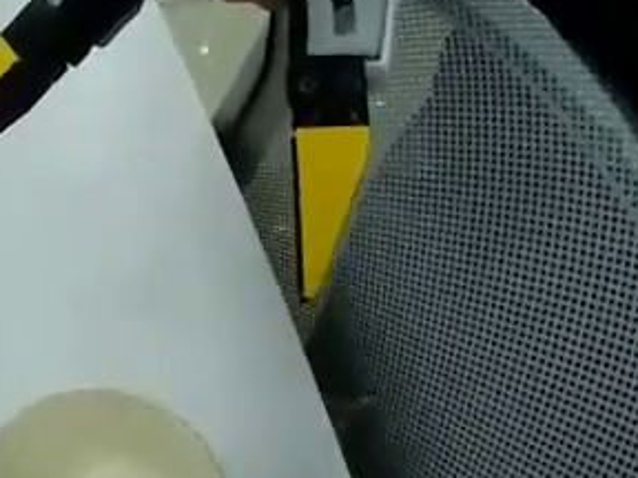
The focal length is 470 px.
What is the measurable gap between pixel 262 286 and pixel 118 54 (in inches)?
9.64

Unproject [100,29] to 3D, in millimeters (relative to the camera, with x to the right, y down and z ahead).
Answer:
(-85, -90, 167)

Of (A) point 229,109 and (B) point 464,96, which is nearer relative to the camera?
(B) point 464,96

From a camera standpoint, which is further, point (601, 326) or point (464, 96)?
point (464, 96)

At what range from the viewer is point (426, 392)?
10.30 inches

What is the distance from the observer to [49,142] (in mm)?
281

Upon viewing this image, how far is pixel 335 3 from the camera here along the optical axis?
0.14 m

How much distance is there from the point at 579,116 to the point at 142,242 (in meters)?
0.24

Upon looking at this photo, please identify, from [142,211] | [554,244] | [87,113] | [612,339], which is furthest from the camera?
[87,113]

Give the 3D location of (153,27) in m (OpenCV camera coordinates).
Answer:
(-0.139, -0.196, 0.377)

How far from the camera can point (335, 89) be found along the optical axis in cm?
13.6

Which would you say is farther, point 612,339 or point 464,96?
point 464,96

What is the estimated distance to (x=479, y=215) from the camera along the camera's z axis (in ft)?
0.78

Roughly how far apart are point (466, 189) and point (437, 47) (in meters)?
0.08

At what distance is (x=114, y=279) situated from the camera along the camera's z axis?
237 mm

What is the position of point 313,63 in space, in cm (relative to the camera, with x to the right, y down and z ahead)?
(0.0, -5.3, 13.6)

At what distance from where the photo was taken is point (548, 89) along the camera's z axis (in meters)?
0.19

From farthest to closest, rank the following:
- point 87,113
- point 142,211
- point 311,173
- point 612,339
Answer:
point 87,113
point 142,211
point 612,339
point 311,173

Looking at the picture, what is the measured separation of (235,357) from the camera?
22.9 cm

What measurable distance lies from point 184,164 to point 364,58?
0.607 feet

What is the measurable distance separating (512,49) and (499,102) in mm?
29

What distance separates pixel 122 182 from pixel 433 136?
189mm

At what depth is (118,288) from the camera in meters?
0.23
